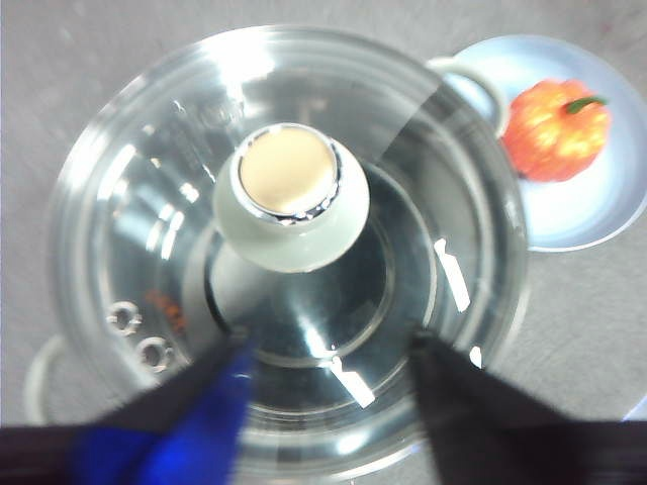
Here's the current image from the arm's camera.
### Where's the blue plate at (578, 212) relative to the claw, left or right? Return JSON.
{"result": "right"}

### The gripper needs to line up with the lid at (414, 275); what side-to-side move does that take, in centimetres? Return JSON. Use signs: + is right.
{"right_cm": 5.3}

### remaining fingertip advance to the blue plate at (578, 212), in centimetres? Return JSON.
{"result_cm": 24.8}

### Quick one: depth of the lid at (414, 275), in centimetres? Return JSON.
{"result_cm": 29.1}

